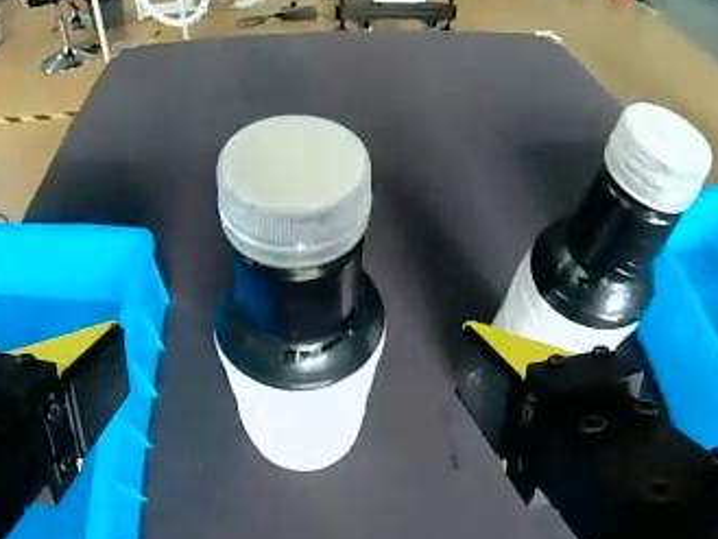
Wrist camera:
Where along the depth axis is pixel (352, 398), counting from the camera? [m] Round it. ~0.17 m
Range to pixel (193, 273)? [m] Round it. ~0.33 m
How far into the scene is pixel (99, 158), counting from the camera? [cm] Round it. ~40 cm
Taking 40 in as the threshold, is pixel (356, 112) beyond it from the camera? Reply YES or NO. NO
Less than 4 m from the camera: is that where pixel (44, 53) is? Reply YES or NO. YES
